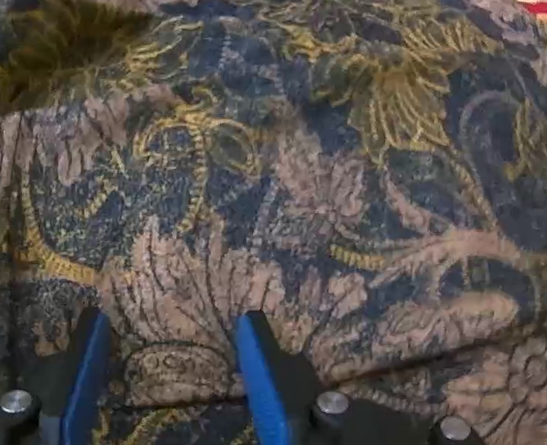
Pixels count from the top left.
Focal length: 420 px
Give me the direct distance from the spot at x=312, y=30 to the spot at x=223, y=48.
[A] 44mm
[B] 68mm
A
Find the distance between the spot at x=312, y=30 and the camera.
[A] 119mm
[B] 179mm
B
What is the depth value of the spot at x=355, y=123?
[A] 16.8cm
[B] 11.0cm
A
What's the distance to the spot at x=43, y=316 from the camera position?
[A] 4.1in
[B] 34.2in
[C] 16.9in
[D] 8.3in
A
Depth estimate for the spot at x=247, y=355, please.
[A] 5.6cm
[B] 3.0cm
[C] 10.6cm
C
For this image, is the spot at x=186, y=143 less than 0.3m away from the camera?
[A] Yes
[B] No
A
